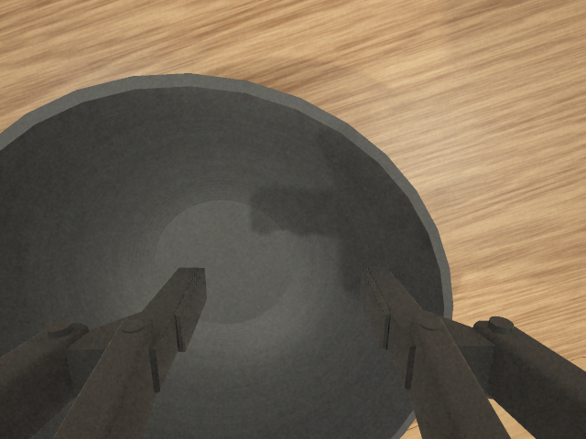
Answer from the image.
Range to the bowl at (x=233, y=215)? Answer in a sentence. Relative to the camera, the bowl at (x=233, y=215) sits at a depth of 0.161 m.
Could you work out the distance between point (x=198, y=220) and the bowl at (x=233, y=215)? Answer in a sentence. Taking depth into account, point (x=198, y=220) and the bowl at (x=233, y=215) are 0.016 m apart.
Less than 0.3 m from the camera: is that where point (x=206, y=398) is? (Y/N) Y
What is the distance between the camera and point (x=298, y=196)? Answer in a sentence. From the viewpoint of this photo, point (x=298, y=196) is 0.153 m away.
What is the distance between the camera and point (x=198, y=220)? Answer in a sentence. Point (x=198, y=220) lies at roughly 0.161 m from the camera.
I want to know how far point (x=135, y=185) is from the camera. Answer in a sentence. Point (x=135, y=185) has a depth from the camera of 0.144 m.
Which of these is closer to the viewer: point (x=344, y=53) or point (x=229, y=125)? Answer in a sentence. Between point (x=229, y=125) and point (x=344, y=53), the nearer to the camera turns out to be point (x=229, y=125).
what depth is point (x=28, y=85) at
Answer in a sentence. As far as I can tell, point (x=28, y=85) is 0.142 m from the camera.
